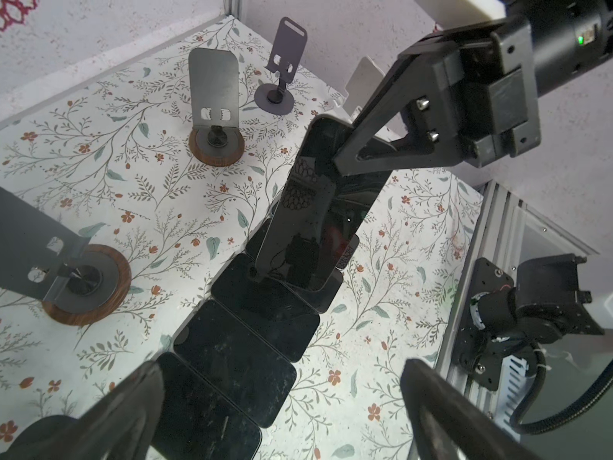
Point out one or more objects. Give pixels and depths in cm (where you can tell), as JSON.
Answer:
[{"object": "pale stand plate", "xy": [363, 78]}, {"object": "black phone", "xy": [318, 223], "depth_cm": 22.4}]

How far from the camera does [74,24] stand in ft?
1.277

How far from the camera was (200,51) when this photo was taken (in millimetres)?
338

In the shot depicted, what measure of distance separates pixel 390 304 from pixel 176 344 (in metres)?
0.308

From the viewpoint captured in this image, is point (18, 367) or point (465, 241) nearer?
point (18, 367)

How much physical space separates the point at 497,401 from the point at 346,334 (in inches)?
9.52

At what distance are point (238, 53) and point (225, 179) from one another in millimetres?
320

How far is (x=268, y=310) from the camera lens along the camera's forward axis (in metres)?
0.346

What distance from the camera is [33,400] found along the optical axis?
245 millimetres

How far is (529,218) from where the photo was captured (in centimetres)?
59.3

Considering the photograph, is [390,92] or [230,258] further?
[230,258]

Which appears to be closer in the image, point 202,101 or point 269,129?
point 202,101

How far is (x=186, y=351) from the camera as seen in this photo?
29.7 centimetres

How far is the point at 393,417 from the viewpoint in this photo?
1.138ft

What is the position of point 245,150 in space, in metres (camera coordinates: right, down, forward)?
(-0.111, -0.133, 0.454)

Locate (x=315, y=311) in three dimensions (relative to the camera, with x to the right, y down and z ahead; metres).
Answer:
(0.011, 0.108, 0.365)

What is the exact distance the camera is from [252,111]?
0.497 metres

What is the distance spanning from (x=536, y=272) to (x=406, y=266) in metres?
0.159
